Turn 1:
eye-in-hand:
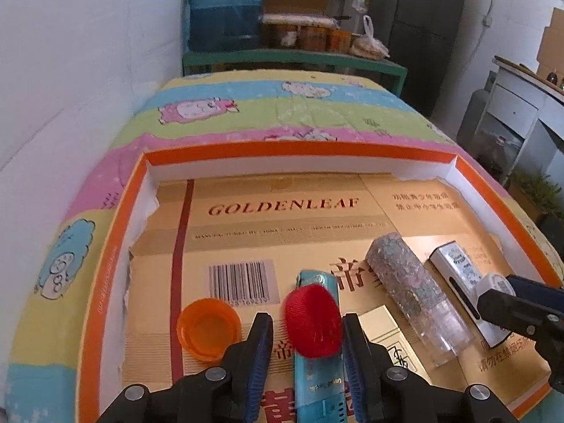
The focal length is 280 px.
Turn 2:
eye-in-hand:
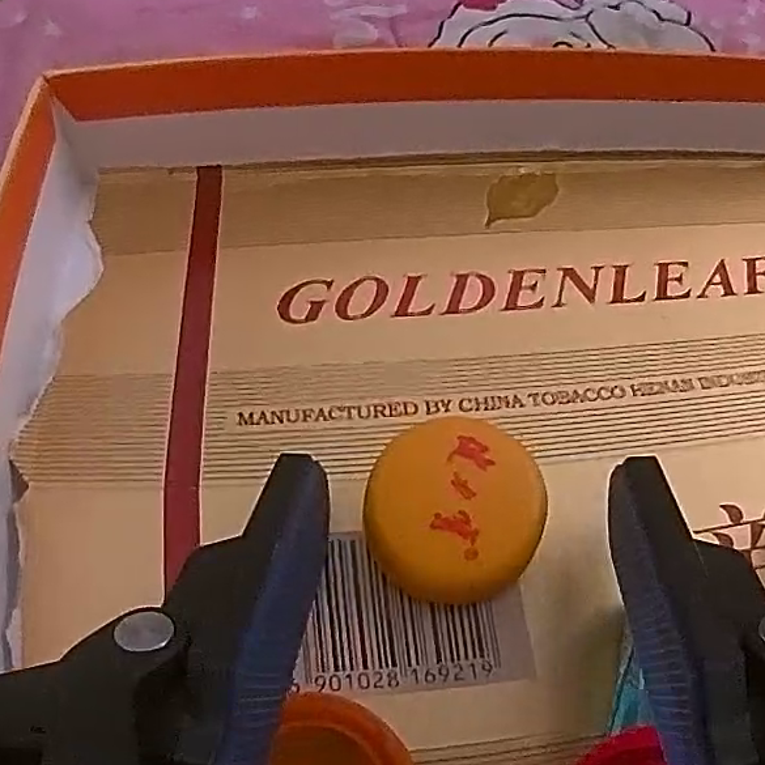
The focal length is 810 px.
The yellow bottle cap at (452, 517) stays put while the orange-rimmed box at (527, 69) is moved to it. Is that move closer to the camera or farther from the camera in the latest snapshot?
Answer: closer
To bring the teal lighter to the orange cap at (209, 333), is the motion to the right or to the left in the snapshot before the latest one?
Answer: left
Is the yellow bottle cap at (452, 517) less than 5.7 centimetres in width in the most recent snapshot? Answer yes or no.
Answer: Yes.
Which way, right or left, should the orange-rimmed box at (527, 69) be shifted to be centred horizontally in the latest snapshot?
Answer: left
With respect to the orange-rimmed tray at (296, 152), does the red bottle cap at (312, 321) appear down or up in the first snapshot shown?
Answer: down
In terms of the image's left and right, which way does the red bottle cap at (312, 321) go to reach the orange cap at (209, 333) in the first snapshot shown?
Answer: left
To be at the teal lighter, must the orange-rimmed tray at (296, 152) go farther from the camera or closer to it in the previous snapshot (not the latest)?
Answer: closer
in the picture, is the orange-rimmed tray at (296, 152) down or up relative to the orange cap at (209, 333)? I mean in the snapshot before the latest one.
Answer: up
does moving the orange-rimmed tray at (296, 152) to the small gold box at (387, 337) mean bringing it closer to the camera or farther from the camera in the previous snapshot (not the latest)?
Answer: closer
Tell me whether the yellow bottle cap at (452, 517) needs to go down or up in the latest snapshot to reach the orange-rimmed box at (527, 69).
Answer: up
